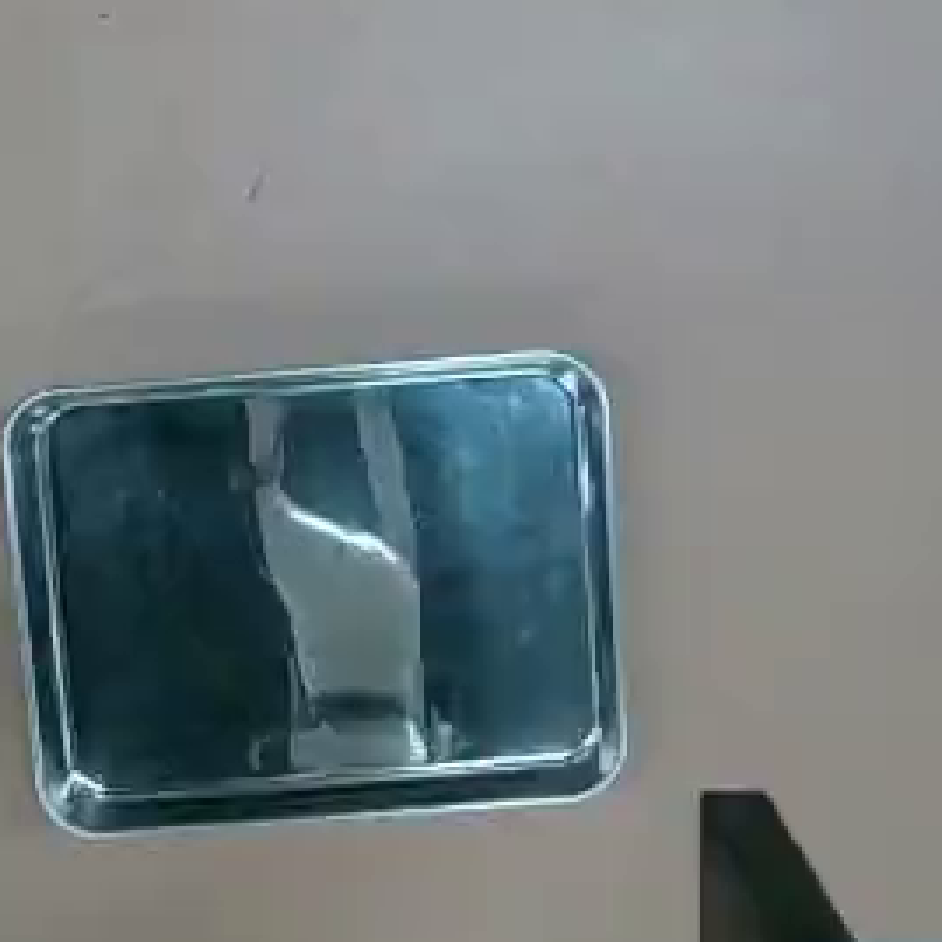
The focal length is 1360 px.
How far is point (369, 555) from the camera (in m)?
0.606
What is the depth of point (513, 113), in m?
0.599
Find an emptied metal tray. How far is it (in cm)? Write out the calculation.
Pixel: (323, 586)
Endpoints: (23, 616), (609, 571)
Span in the image = √((609 - 23)² + (616 - 571)²) = 588 px
Physical span ≈ 26.3 cm
Distance = focal length · physical span / span in the image = 1360 · 26.3 / 588 = 60.8 cm
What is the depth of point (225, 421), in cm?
59.9
